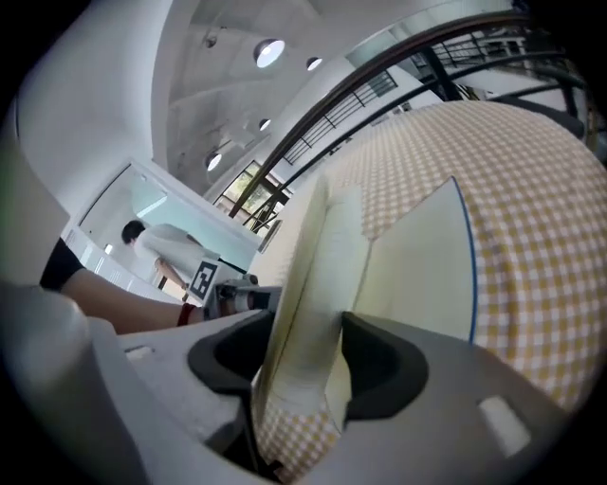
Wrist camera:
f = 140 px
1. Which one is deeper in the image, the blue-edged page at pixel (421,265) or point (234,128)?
Point (234,128)
